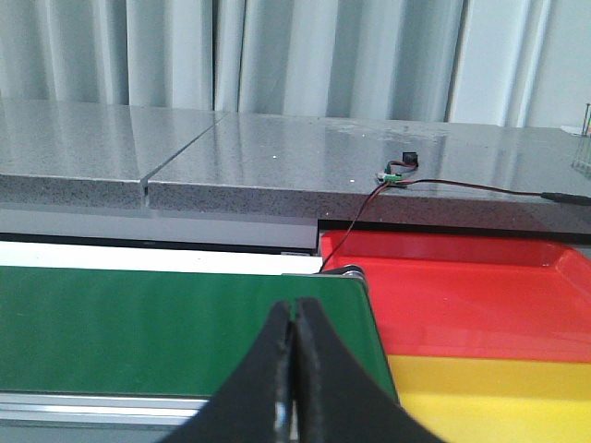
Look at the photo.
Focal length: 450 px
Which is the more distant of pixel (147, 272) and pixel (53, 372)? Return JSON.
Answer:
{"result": "pixel (147, 272)"}
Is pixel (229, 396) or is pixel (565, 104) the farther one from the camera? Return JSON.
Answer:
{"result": "pixel (565, 104)"}
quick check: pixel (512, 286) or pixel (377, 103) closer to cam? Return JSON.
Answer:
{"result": "pixel (512, 286)"}
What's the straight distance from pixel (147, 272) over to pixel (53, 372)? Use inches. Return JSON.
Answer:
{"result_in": 5.1}
